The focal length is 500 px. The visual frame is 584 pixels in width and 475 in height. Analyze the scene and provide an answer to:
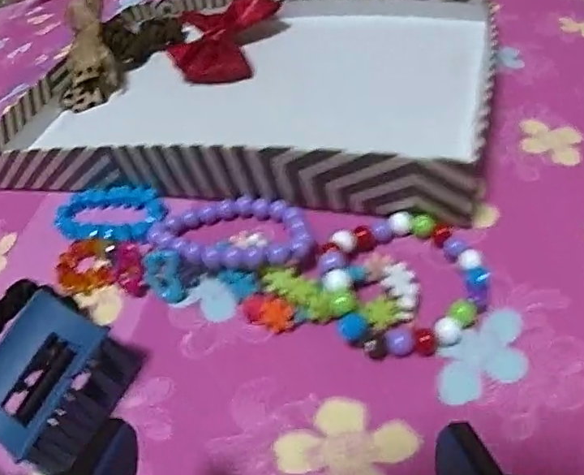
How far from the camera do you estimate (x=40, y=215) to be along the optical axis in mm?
290

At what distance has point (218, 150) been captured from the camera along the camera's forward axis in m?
0.223

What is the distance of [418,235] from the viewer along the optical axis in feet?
0.696

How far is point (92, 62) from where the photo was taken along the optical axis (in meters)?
0.355

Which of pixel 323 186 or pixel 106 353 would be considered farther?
pixel 323 186

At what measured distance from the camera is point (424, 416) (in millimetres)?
158

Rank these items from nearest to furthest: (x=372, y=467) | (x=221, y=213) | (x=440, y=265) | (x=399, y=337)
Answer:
(x=372, y=467) < (x=399, y=337) < (x=440, y=265) < (x=221, y=213)

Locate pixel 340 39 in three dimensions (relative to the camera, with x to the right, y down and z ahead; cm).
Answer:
(3.7, -15.1, 35.6)

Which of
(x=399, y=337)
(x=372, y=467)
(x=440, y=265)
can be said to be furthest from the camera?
(x=440, y=265)

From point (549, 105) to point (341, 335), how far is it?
19.4 cm

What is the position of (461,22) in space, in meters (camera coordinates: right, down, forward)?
(0.131, -0.170, 0.346)

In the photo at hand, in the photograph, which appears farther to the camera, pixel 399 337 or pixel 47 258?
pixel 47 258

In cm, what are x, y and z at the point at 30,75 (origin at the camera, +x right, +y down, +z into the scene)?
(-29.7, -19.4, 49.5)

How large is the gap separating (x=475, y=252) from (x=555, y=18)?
0.939ft

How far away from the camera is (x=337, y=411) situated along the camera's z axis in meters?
0.166

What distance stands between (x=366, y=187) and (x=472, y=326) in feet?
0.242

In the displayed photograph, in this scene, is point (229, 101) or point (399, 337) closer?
point (399, 337)

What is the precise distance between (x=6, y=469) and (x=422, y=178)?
0.215 m

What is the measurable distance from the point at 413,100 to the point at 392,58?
5.6cm

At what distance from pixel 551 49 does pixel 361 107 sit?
6.27 inches

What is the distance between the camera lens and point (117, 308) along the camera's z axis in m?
0.221

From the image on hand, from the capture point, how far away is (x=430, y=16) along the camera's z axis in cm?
35.7

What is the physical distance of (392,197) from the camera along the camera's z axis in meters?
0.211
